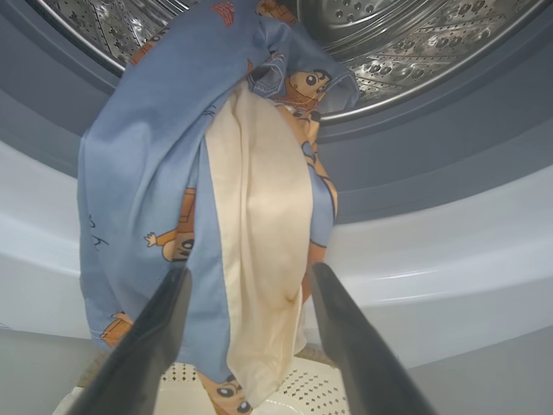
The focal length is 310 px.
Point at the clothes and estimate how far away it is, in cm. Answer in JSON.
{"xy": [148, 156], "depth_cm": 13.6}
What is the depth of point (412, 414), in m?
0.054
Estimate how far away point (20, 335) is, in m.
0.365
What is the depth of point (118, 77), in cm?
18.5
